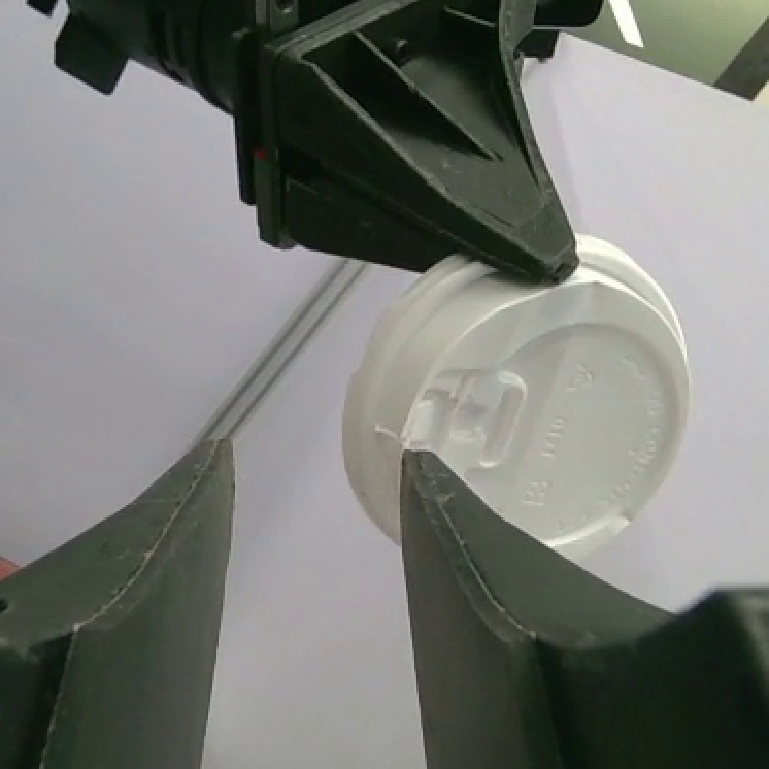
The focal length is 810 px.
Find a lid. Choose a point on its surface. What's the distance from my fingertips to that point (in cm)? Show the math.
Where the fingertips would meet: at (311, 469), depth ≈ 14.9 cm
Lid: at (545, 392), depth ≈ 18.0 cm
Forward = object depth - fingertip depth = 18.0 - 14.9 = 3.1 cm
Right of the fingertips ≈ 5.1 cm
Down from the fingertips ≈ -1.3 cm
Straight-line distance = sqrt(forward^2 + right^2 + down^2) = sqrt(3.1^2 + 5.1^2 + (-1.3)^2) = 6.1 cm
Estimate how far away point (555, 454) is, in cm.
18.9
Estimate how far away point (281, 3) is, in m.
0.20
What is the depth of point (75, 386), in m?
0.86
